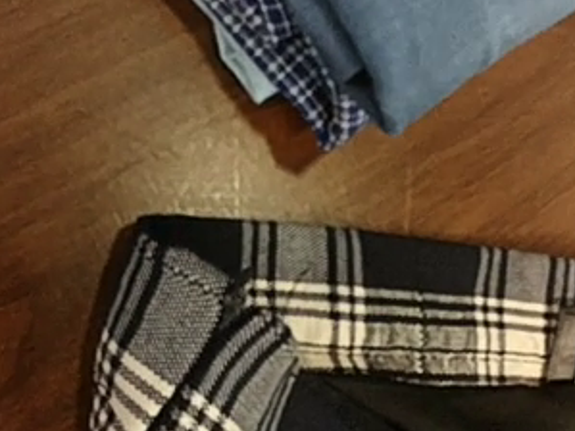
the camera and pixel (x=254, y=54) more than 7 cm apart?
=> yes
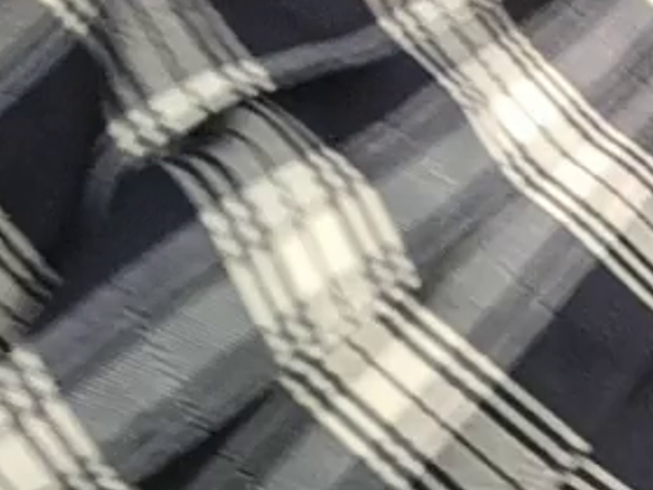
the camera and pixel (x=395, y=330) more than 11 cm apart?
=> yes
